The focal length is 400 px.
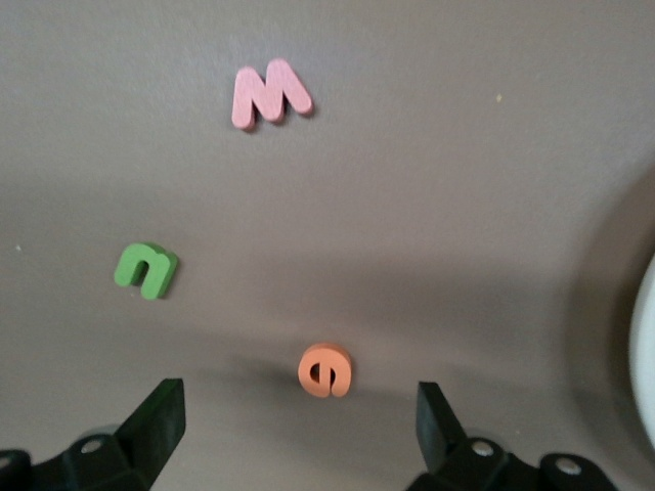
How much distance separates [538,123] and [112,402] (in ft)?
0.822

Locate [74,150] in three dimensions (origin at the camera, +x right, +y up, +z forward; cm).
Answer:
(-12.3, 4.6, 18.9)

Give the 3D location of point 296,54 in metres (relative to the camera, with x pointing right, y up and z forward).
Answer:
(-0.015, 0.086, 0.176)

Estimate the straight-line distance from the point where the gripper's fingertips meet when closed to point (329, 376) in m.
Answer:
0.029

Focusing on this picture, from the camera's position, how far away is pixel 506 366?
0.623 feet

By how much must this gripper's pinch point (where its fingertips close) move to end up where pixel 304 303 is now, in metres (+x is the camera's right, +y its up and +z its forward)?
(-0.002, 0.032, 0.028)

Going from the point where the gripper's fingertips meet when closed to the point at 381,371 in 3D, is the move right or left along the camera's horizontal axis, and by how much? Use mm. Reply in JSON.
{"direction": "right", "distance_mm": 36}

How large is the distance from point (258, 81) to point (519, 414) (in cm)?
19.9

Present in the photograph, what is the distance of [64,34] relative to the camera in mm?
181

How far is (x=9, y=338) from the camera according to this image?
8.08 inches

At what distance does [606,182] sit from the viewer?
6.89 inches

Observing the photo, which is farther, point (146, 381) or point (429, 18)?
point (146, 381)

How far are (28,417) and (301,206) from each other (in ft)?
0.616

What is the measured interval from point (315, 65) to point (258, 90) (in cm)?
2.8

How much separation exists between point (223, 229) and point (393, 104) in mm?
97

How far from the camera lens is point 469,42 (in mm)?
171

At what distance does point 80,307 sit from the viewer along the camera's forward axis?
0.200m

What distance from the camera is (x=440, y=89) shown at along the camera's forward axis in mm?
174

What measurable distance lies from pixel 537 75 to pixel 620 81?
0.035m

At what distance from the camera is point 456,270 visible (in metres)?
0.185

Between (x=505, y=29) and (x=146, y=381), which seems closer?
(x=505, y=29)

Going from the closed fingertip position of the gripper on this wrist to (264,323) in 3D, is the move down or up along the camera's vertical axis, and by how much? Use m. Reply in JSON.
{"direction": "up", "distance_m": 0.022}

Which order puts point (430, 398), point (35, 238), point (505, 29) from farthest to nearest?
point (35, 238)
point (505, 29)
point (430, 398)

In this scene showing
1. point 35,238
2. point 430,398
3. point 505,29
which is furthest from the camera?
point 35,238

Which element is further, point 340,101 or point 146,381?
point 146,381

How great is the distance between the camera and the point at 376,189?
182 mm

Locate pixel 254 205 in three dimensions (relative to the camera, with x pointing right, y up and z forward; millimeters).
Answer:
(-36, 20, 187)
